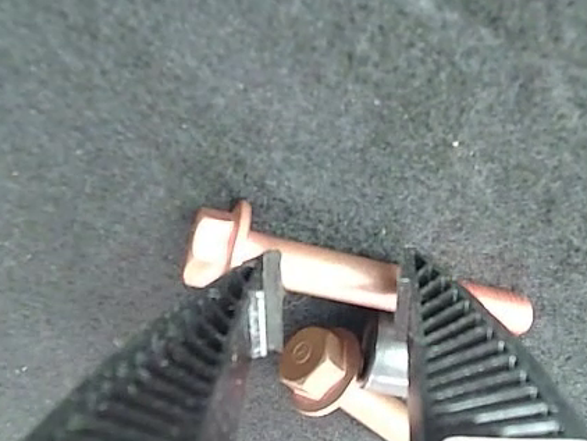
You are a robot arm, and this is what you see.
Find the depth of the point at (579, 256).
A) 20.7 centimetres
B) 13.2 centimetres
B) 13.2 centimetres
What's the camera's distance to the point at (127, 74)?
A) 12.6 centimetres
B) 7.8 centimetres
A) 12.6 centimetres
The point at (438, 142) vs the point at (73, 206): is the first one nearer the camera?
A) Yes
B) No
A) Yes
